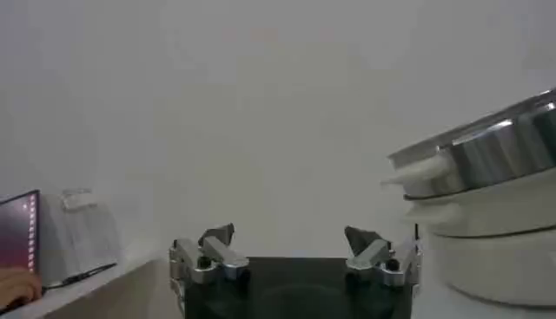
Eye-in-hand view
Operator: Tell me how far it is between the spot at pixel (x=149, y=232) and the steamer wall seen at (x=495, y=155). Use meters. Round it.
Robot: roughly 0.69 meters
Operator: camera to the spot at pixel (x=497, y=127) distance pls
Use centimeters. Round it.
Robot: The depth is 32 centimeters.
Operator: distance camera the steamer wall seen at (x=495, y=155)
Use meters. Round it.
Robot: The depth is 0.32 meters.
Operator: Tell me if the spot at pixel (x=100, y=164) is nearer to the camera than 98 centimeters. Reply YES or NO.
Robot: YES
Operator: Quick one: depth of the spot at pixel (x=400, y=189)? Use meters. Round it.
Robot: Estimated at 0.70 meters.
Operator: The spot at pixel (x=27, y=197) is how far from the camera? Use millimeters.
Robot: Roughly 697 millimeters from the viewpoint.
